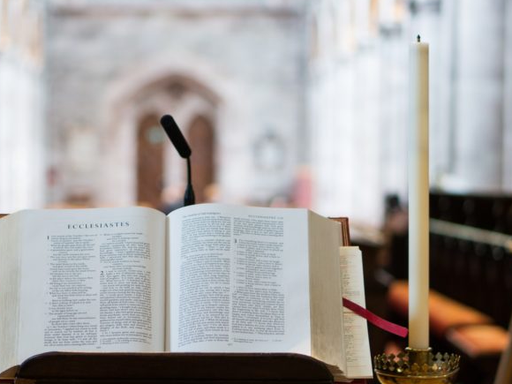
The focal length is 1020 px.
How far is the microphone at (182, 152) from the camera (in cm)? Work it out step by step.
Opposite edges: (169, 114), (194, 203)
Actual size parallel to the image plane ≈ 18.6 cm
Size in the image = √((194 − 169)² + (203 − 114)²) = 92 px
Depth = focal length × actual size ÷ size in the image = 1020 × 18.6 ÷ 92 = 206.2 cm
